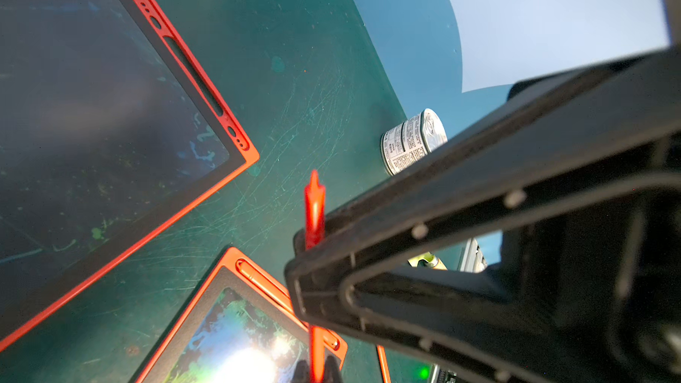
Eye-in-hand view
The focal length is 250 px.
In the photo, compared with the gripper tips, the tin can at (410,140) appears higher.
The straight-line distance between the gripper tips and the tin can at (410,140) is 28.1 centimeters.
